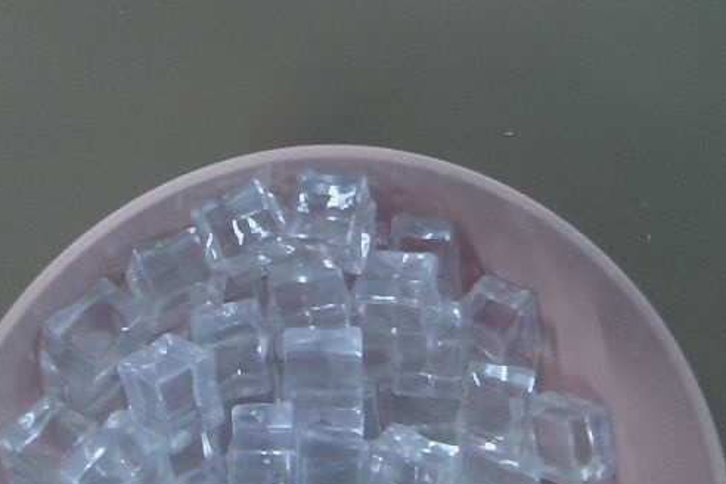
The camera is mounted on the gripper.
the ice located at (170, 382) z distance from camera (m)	0.20
